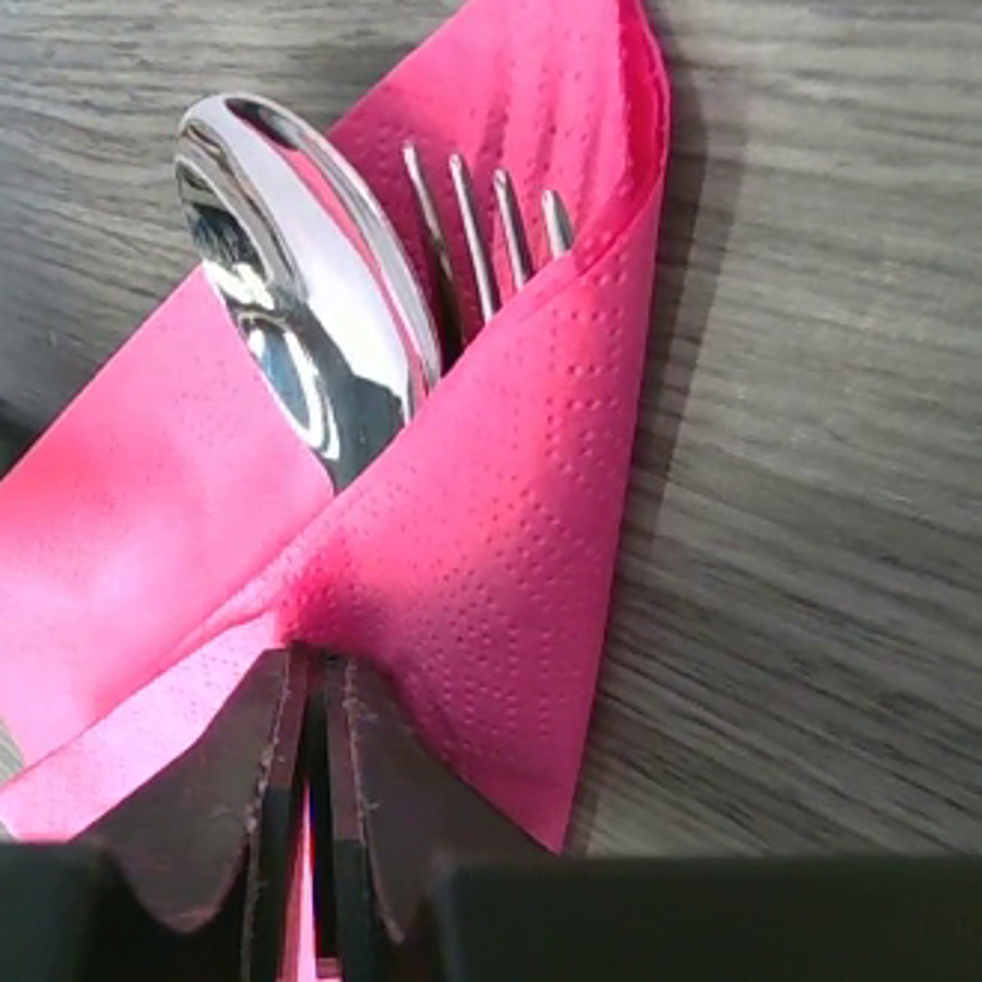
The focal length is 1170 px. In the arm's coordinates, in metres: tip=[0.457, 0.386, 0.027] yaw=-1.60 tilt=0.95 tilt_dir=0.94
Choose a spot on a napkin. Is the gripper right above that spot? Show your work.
Napkin: at (171, 540)
Where the gripper would land: (369, 664)
Error right in the picture ≈ -0.037 m
Error up in the picture ≈ 0.008 m
Picture right, in the arm's axes = (cos(yaw), sin(yaw)) = (cos(-1.60), sin(-1.60)) = (-0.029, -1.000)
Picture up, in the arm's axes = (-sin(yaw), cos(yaw)) = (1.000, -0.029)
Move = error right · picture right + error up · picture up = -0.037 · (-0.029, -1.000) + 0.008 · (1.000, -0.029) = (0.009, 0.037) m
Goal = tip + move = (0.457, 0.386) + (0.009, 0.037) = (0.466, 0.423) m
Distance to move = √(0.009² + 0.037²) = 0.038 m
Lined up (within 0.02 m)? 0.038 ≥ 0.02, so no
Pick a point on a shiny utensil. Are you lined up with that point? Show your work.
Shiny utensil: at (322, 296)
Where the gripper would land: (369, 664)
Error right in the picture ≈ 0.011 m (measured in the arm's xy plane; from this camera angle, the point appears left of the landing spot)
Error up in the picture ≈ 0.052 m
Picture right, in the arm's axes = (cos(yaw), sin(yaw)) = (cos(-1.60), sin(-1.60)) = (-0.029, -1.000)
Picture up, in the arm's axes = (-sin(yaw), cos(yaw)) = (1.000, -0.029)
Move = error right · picture right + error up · picture up = 0.011 · (-0.029, -1.000) + 0.052 · (1.000, -0.029) = (0.052, -0.013) m
Goal = tip + move = (0.457, 0.386) + (0.052, -0.013) = (0.509, 0.373) m
Distance to move = √(0.052² + (-0.013)²) = 0.054 m
Lined up (within 0.02 m)? 0.054 ≥ 0.02, so no
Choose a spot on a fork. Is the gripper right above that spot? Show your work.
Fork: at (447, 310)
Where the gripper would land: (369, 664)
Error right in the picture ≈ 0.019 m
Error up in the picture ≈ 0.051 m
Picture right, in the arm's axes = (cos(yaw), sin(yaw)) = (cos(-1.60), sin(-1.60)) = (-0.029, -1.000)
Picture up, in the arm's axes = (-sin(yaw), cos(yaw)) = (1.000, -0.029)
Move = error right · picture right + error up · picture up = 0.019 · (-0.029, -1.000) + 0.051 · (1.000, -0.029) = (0.050, -0.020) m
Goal = tip + move = (0.457, 0.386) + (0.050, -0.020) = (0.507, 0.366) m
Distance to move = √(0.050² + (-0.020)²) = 0.054 m
Lined up (within 0.02 m)? 0.054 ≥ 0.02, so no
